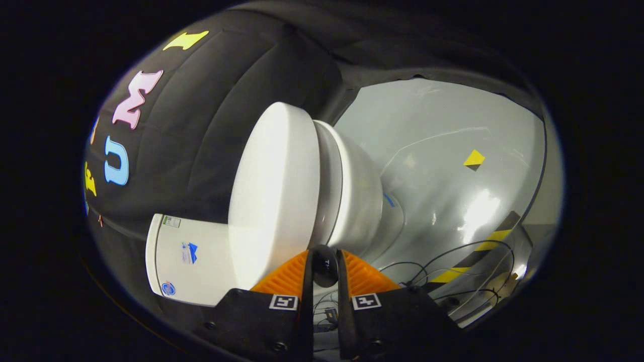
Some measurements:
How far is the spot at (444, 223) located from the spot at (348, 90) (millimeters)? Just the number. 930
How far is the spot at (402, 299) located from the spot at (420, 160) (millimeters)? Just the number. 442
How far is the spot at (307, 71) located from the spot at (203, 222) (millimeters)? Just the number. 896
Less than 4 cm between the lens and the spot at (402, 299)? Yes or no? No
